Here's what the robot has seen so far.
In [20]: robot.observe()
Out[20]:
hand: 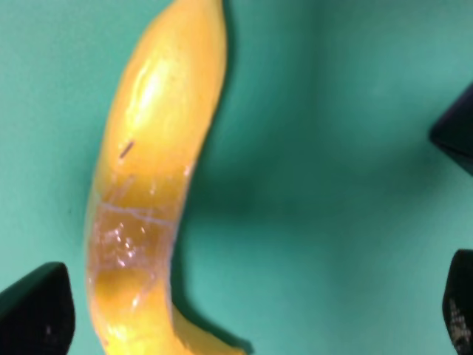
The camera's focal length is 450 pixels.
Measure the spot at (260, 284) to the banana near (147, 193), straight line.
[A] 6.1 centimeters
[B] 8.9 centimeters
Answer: [B]
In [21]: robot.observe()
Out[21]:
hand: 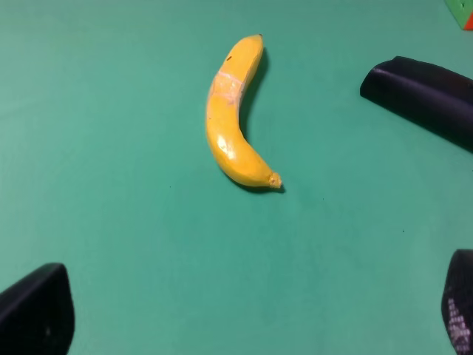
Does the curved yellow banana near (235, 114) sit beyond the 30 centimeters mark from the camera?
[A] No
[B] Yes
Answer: [B]
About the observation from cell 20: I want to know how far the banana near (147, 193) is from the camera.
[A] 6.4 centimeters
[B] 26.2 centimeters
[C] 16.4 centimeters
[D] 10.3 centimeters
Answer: [C]
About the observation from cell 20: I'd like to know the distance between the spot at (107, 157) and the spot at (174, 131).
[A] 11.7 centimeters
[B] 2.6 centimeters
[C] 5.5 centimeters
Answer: [B]
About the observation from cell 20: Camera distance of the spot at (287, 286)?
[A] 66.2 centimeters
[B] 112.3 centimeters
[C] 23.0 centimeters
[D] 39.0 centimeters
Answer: [C]
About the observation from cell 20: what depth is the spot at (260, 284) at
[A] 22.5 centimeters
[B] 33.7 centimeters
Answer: [A]
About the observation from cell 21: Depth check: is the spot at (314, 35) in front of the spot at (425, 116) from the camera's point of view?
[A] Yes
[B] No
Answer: [B]
